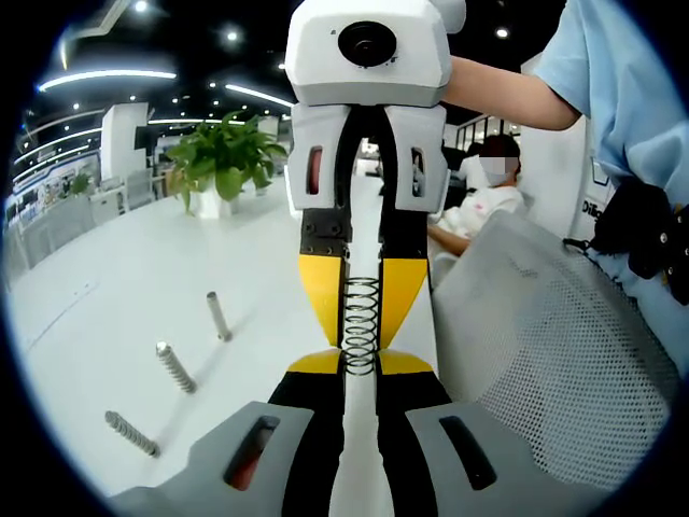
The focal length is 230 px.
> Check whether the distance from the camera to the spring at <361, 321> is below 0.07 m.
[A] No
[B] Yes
[A] No
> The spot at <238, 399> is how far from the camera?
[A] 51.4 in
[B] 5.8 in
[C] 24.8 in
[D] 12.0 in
[B] 5.8 in
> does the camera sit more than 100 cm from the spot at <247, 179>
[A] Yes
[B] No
[B] No
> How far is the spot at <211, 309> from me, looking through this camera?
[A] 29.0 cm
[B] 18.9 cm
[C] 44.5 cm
[B] 18.9 cm
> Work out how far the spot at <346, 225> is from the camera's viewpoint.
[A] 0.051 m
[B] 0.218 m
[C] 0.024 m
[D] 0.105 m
[D] 0.105 m
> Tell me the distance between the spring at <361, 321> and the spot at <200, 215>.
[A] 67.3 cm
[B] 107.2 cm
[A] 67.3 cm
